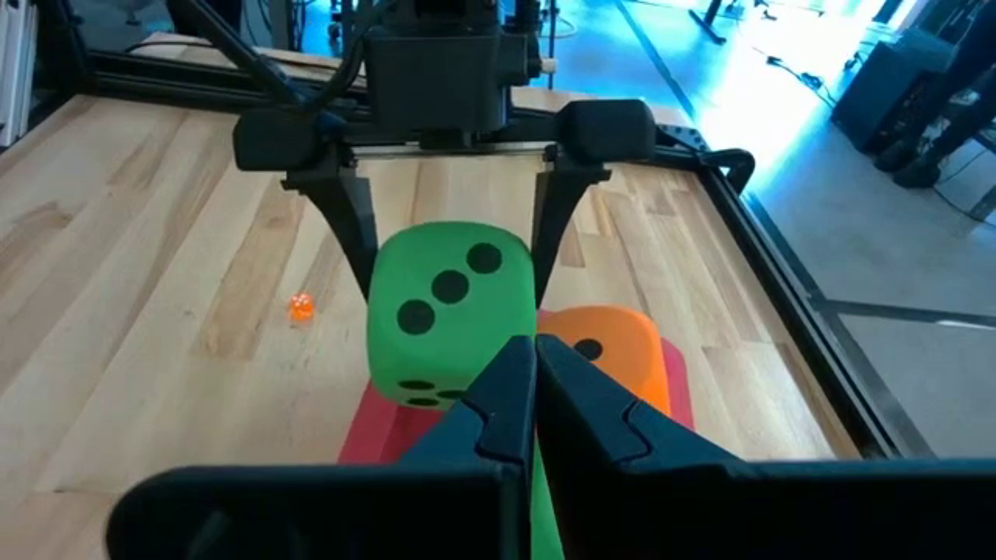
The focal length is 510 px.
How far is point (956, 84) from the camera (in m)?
2.644
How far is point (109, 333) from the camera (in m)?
0.345
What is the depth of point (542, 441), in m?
0.093
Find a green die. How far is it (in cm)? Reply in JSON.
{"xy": [452, 285], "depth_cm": 23.4}
